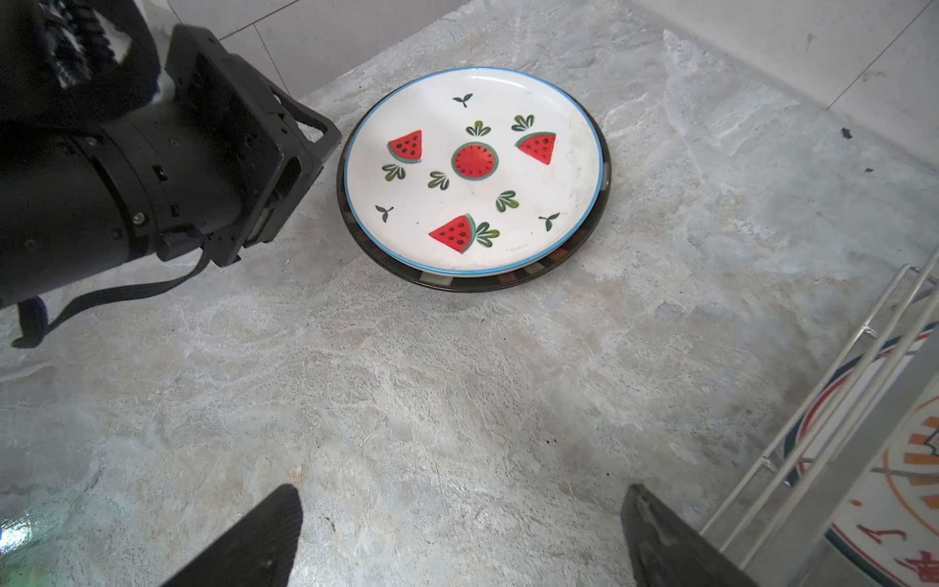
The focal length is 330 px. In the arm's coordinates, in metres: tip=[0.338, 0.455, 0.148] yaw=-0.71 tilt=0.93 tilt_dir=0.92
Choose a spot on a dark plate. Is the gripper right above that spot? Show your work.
Dark plate: at (458, 284)
Spot straight below the gripper: (463, 496)
Gap right in the image ≈ -0.001 m
Gap up in the image ≈ 0.123 m
Image right, in the arm's axes = (cos(yaw), sin(yaw)) = (cos(-0.71), sin(-0.71)) = (0.758, -0.652)
Image up, in the arm's axes = (-sin(yaw), cos(yaw)) = (0.652, 0.758)
Move = gap right · image right + gap up · image up = -0.001 · (0.758, -0.652) + 0.123 · (0.652, 0.758) = (0.079, 0.094) m
Target = tip + move = (0.338, 0.455) + (0.079, 0.094) = (0.417, 0.549) m
Length of the move = √(0.079² + 0.094²) = 0.123 m
Lined up (within 0.02 m)? 0.123 ≥ 0.02, so no
